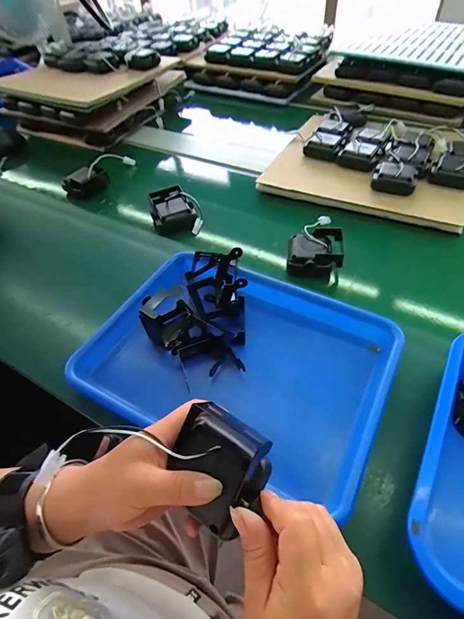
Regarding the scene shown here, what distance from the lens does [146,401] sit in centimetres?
41.8

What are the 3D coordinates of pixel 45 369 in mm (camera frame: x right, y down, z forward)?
(-341, 109, 653)

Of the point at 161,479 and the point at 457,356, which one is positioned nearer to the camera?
the point at 161,479

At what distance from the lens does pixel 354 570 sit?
22.4 centimetres

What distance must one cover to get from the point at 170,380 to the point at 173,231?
304 millimetres

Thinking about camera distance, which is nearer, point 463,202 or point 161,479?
point 161,479

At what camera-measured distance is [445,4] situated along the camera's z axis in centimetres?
172.1

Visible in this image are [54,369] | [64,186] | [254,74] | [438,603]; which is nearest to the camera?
[438,603]

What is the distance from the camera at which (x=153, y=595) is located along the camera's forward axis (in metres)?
0.368

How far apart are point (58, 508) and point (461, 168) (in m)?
0.725

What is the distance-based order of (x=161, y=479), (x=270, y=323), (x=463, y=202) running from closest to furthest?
(x=161, y=479) < (x=270, y=323) < (x=463, y=202)

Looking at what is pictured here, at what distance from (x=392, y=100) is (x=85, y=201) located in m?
0.746

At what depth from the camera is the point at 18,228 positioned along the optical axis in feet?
2.564

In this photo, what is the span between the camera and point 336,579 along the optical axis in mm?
208

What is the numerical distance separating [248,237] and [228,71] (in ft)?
1.820

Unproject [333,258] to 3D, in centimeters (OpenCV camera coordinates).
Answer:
(14.4, -7.3, 51.0)

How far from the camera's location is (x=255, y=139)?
3.633 ft

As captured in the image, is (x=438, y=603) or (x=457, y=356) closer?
(x=438, y=603)

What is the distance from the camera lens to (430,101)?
797 millimetres

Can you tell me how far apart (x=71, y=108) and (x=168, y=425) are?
879mm

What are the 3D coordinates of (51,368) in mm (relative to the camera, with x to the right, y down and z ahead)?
(-333, 110, 661)

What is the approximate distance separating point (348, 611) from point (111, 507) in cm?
16.5

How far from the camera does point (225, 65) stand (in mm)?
987
